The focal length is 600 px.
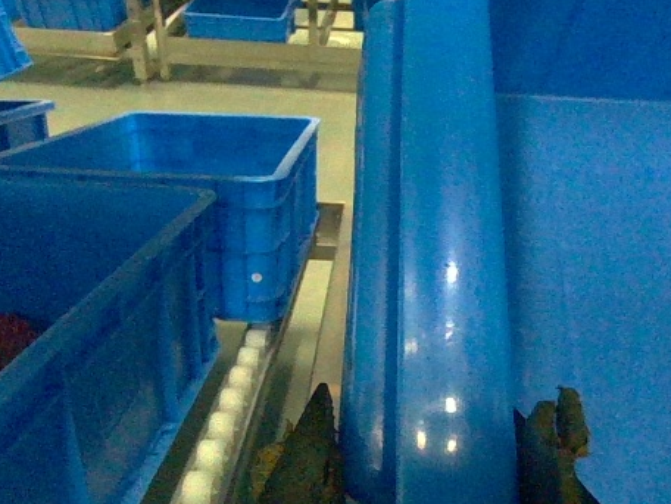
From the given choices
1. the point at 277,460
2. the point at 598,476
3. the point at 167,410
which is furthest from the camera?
the point at 167,410

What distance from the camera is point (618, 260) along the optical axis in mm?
259

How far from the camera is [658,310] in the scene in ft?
0.814

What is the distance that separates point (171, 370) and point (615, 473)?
0.346 metres

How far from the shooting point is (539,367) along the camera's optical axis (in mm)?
236

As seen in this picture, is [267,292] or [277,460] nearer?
[277,460]

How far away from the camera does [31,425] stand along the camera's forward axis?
28.0 centimetres

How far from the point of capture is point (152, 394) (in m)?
0.447

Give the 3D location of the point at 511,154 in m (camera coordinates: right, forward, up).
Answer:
(0.084, 0.284, 0.047)

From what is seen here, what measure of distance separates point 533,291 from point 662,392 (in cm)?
6.5

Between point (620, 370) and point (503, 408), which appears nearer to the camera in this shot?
point (503, 408)

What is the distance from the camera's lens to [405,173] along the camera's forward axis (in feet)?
0.315

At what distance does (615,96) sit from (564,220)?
79 mm

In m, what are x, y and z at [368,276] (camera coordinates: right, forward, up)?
(0.005, 0.098, -0.004)

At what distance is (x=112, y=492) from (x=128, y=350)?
0.305 ft

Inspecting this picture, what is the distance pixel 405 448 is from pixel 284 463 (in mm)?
16

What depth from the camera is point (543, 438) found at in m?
0.072

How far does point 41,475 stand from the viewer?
0.292 metres

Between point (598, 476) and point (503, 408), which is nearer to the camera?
point (503, 408)

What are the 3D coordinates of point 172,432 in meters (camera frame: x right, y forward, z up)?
(-0.130, 0.475, -0.145)

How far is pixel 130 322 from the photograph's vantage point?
1.284 feet

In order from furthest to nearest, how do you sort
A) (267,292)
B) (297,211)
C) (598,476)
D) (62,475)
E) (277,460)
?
(297,211) > (267,292) > (62,475) > (598,476) > (277,460)

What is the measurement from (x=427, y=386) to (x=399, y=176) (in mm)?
36
